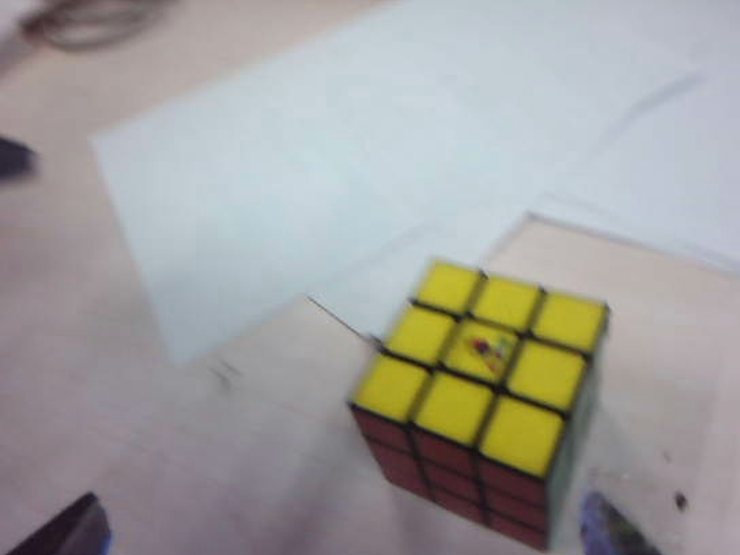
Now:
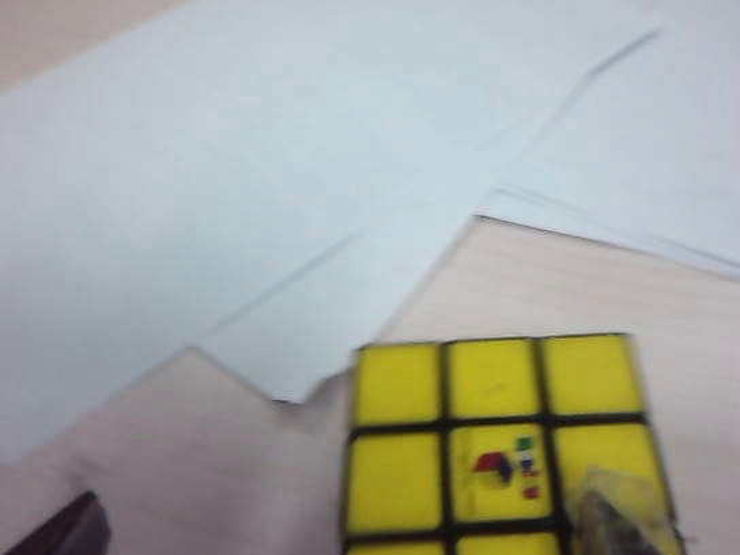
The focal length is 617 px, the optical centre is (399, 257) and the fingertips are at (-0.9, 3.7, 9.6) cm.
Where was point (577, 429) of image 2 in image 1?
[540, 346]
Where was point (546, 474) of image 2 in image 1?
[507, 361]
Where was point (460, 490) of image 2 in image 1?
[453, 350]
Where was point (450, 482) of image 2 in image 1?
[450, 345]
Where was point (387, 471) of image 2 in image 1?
[418, 328]
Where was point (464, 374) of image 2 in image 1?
[489, 295]
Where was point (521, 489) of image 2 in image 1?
[488, 362]
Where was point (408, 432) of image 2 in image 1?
[440, 313]
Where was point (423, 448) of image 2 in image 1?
[444, 323]
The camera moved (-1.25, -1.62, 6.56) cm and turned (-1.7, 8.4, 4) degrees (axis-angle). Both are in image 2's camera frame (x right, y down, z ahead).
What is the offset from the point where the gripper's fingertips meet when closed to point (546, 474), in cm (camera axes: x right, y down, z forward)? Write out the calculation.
Same point in image 1: (507, 361)
Lens distortion: small
Corrected for the turn = (507, 361) rotated by (1.7, -8.4, -4) degrees = (421, 336)
Parallax in y = 336 - 474 = -138 px
Pixels from centre = 336 - 257 = 79 px
Depth = (focal length * move down - pixels from centre * move ahead) / parallax = (617 * (-1.62) - 79 * 6.56) / (-138) = (-999.54 - 518.24) / (-138) = -1517.78 / (-138) = 11.0 cm
Right of the camera = (x - centre x) * depth / focal length = (546 - 399) * 11.0 / 617 = 2.6 cm
Down from the camera = (y - centre y) * depth / focal length = (474 - 257) * 11.0 / 617 = 3.9 cm
From the fingertips = (right, down, depth) - fingertips = (2.6, 3.9, 11.0) - (-0.9, 3.7, 9.6) = (3.5, 0.2, 1.4) cm
Between the fingers? maybe
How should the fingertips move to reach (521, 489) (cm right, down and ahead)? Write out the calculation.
Same point in image 1: (488, 362)
Lens distortion: small
Corrected for the turn = (488, 362) rotated by (1.7, -8.4, -4) degrees = (403, 339)
Parallax in y = 339 - 489 = -150 px
Pixels from centre = 339 - 257 = 82 px
Depth = (focal length * move down - pixels from centre * move ahead) / parallax = (617 * (-1.62) - 82 * 6.56) / (-150) = (-999.54 - 537.92) / (-150) = -1537.46 / (-150) = 10.2 cm
Right of the camera = (x - centre x) * depth / focal length = (521 - 399) * 10.2 / 617 = 2.0 cm
Down from the camera = (y - centre y) * depth / focal length = (489 - 257) * 10.2 / 617 = 3.8 cm
From the fingertips = (right, down, depth) - fingertips = (2.0, 3.8, 10.2) - (-0.9, 3.7, 9.6) = (2.9, 0.1, 0.6) cm
Between the fingers? maybe
